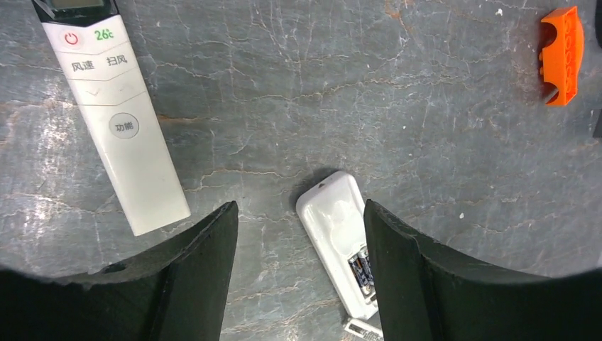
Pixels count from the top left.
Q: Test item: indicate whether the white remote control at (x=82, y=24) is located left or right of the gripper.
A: Left
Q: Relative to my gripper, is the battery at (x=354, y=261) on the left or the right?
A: Right
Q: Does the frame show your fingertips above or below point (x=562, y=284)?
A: Above
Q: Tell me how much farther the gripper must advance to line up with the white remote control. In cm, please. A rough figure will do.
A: ~5 cm
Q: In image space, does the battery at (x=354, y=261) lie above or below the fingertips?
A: Below
